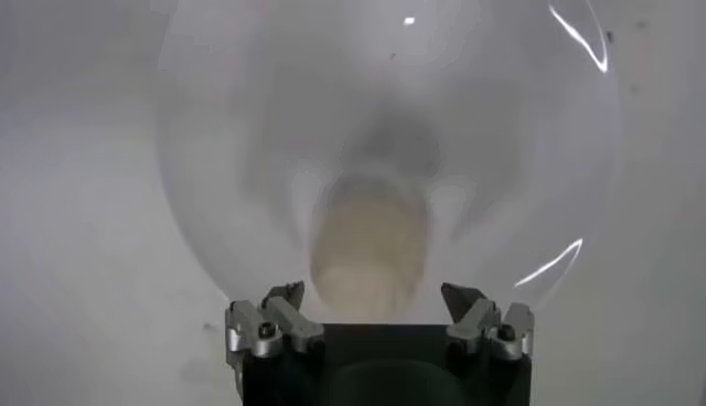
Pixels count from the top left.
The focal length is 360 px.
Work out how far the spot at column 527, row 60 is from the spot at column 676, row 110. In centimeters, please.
Approximately 14.3 cm.
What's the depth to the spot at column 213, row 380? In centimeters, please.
Approximately 26.8 cm.
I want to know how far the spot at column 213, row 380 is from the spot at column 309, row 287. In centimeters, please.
Close to 10.1 cm.
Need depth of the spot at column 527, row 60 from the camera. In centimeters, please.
It's 26.5 cm away.
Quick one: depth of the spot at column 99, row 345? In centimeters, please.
Depth: 25.7 cm.
